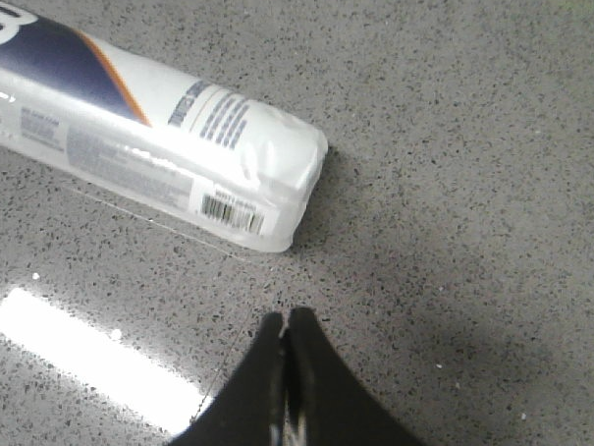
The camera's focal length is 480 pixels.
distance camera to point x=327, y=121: 0.310 m.
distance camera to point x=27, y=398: 0.264 m.
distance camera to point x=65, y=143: 0.241 m.
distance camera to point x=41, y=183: 0.290 m.
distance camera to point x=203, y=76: 0.312 m.
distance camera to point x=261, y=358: 0.090 m.
